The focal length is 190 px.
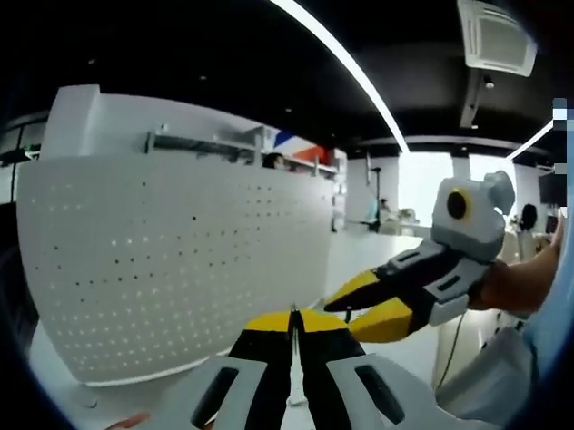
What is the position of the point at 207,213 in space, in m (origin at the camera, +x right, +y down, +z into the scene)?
(-0.125, -0.003, 0.286)

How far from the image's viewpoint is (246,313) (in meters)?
0.351

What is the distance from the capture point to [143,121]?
1.800 metres

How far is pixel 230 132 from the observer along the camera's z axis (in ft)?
9.421

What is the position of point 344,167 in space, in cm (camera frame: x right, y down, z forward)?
(153.8, -128.4, 491.4)

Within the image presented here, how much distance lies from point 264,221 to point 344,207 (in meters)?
4.859

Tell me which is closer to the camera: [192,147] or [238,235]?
[238,235]

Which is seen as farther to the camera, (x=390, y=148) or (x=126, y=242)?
(x=390, y=148)

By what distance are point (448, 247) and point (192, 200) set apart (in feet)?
1.074

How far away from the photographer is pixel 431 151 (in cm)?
392.8

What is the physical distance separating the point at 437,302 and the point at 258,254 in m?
0.320

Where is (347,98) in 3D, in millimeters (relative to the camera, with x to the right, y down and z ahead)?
(1038, -2048, 2816)

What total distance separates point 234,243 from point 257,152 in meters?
2.513

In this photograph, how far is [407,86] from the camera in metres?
2.180

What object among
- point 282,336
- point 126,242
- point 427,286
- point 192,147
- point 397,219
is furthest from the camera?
point 397,219

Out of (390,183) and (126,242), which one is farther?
(390,183)

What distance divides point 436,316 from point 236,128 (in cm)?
338.6

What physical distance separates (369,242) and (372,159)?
445.8cm

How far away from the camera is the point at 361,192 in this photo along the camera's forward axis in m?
4.790

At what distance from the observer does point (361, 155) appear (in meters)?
4.905

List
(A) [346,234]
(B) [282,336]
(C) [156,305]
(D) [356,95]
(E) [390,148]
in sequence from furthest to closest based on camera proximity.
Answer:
(E) [390,148] > (D) [356,95] > (A) [346,234] > (C) [156,305] > (B) [282,336]

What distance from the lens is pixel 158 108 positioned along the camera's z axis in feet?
6.320

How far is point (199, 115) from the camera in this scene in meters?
2.428
